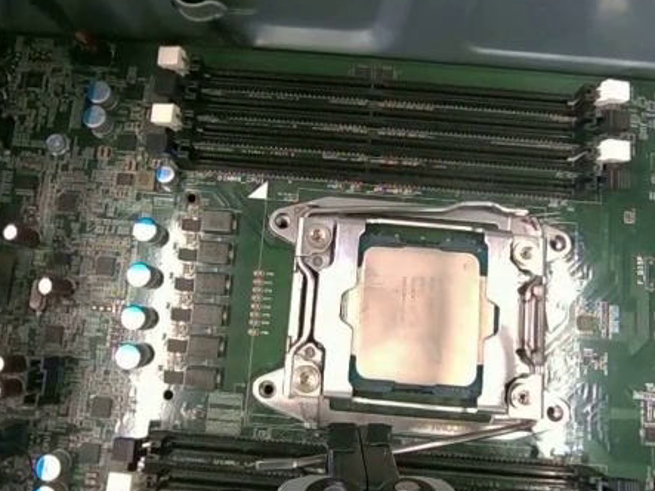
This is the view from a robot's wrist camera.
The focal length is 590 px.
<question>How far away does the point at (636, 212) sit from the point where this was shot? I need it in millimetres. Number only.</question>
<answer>203</answer>
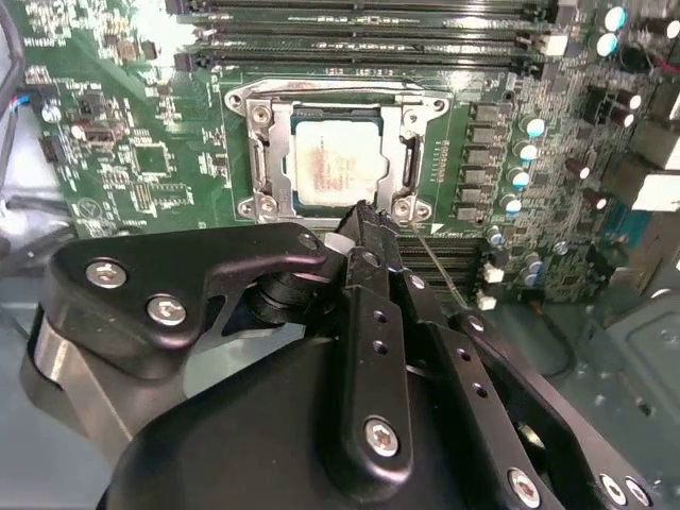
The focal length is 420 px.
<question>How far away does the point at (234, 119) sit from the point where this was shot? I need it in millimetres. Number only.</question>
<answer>198</answer>
